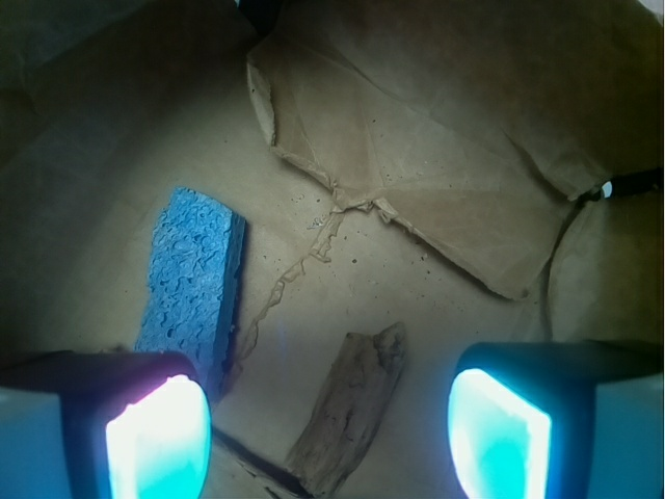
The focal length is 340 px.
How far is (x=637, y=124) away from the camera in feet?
0.326

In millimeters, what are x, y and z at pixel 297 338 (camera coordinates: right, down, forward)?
(-7, 32, 133)

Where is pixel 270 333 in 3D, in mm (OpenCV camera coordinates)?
(-18, 30, 132)

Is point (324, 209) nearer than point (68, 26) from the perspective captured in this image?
No

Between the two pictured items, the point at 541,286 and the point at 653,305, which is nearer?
the point at 653,305

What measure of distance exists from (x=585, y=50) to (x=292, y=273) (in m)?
0.126

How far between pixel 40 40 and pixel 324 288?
0.118 meters

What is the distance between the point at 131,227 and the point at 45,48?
6.6cm

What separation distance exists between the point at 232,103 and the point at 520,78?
113 mm

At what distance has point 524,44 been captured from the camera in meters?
0.112

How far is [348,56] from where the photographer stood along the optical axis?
13.9cm

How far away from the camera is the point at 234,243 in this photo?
12.3cm

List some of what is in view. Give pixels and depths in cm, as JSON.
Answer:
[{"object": "wood chip", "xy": [348, 411], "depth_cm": 12.5}, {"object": "blue sponge", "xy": [192, 287], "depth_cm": 11.7}]

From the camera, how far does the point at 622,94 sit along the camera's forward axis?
9.8 cm

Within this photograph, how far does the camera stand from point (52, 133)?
0.345 feet

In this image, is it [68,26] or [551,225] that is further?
[551,225]

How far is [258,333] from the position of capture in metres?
0.132

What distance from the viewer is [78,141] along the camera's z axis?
0.375ft
